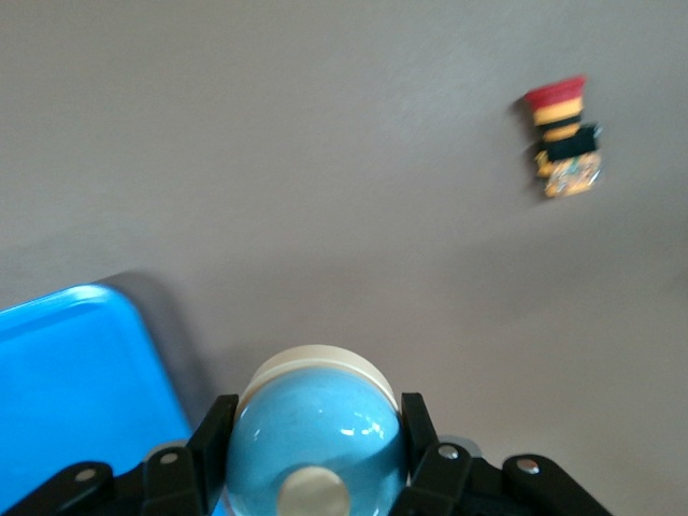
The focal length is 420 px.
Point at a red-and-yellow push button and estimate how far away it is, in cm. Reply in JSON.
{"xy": [560, 139], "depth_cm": 28.9}
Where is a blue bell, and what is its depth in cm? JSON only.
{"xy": [314, 445], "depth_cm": 11.4}
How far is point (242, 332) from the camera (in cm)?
33.4
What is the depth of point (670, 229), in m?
0.33
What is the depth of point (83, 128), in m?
0.31
